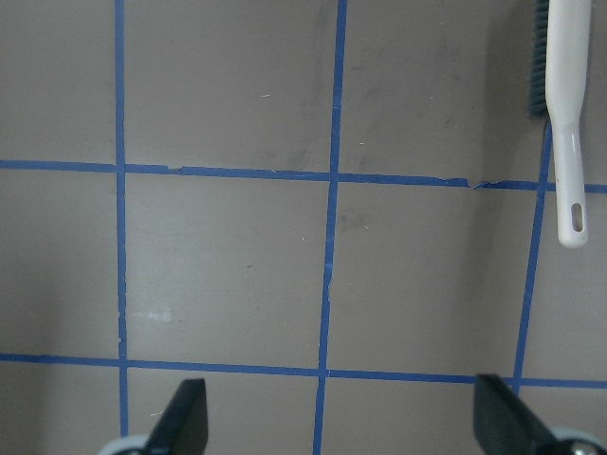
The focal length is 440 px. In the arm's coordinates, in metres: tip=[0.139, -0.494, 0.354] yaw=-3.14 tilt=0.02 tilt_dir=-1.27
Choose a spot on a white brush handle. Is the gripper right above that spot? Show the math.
White brush handle: pixel (567, 14)
Spot straight below the gripper: (320, 252)
Gap right in the picture ≈ 0.240 m
Gap up in the picture ≈ 0.237 m
Picture right, in the arm's axes = (cos(yaw), sin(yaw)) = (cos(-3.14), sin(-3.14)) = (-1.000, -0.002)
Picture up, in the arm's axes = (-sin(yaw), cos(yaw)) = (0.002, -1.000)
Move = gap right × picture right + gap up × picture up = 0.240 × (-1.000, -0.002) + 0.237 × (0.002, -1.000) = (-0.240, -0.237) m
New position = tip + move = (0.139, -0.494) + (-0.240, -0.237) = (-0.101, -0.731) m
Distance to move = √((-0.240)² + (-0.237)²) = 0.337 m
Lined up (within 0.02 m)? 0.337 ≥ 0.02, so no
